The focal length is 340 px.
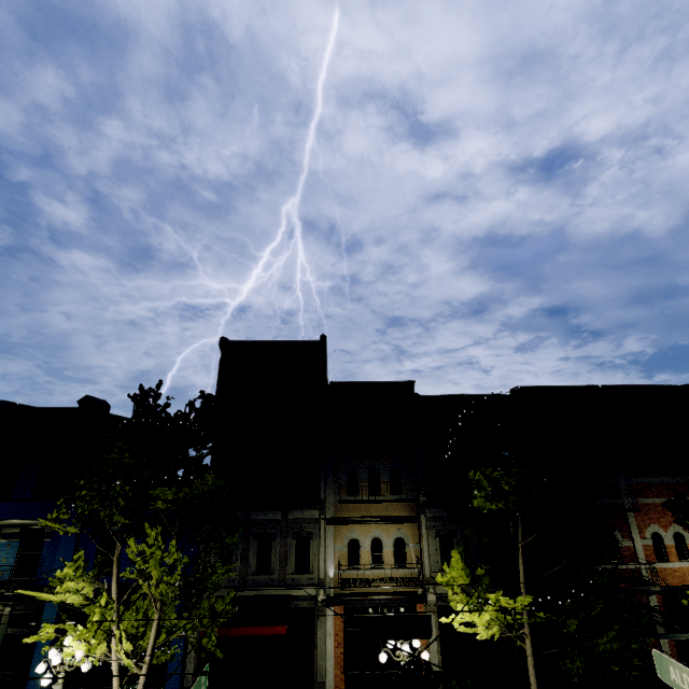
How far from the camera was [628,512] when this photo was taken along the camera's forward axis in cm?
1524

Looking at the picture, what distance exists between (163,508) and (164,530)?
4464 millimetres

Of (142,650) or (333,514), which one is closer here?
(142,650)

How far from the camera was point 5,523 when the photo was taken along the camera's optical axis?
14.4 metres

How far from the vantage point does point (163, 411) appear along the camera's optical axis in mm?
12242

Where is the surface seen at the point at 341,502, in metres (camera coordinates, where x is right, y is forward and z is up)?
(-0.11, 14.12, -6.46)

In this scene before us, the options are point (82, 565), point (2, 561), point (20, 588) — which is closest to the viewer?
point (82, 565)

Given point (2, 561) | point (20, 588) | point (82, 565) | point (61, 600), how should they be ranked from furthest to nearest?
point (2, 561), point (20, 588), point (61, 600), point (82, 565)

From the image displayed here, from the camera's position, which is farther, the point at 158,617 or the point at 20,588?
the point at 20,588

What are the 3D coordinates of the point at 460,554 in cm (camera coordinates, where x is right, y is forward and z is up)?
(413, 1229, -751)

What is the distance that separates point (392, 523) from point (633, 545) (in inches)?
411

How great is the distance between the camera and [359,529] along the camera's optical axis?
49.2 feet

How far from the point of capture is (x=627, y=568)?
44.0 ft

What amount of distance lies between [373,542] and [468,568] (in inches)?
170

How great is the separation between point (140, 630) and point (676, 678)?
560 inches

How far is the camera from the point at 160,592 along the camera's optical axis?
10391 mm

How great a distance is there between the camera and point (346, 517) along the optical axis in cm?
1495

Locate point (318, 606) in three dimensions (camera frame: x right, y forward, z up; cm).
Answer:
(-105, 1369, -1042)

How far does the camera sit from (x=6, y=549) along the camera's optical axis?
14.2 meters

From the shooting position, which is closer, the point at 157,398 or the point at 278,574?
the point at 157,398

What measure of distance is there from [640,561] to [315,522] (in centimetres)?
1385

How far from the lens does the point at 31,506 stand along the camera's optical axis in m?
14.8

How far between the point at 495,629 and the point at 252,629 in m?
8.12
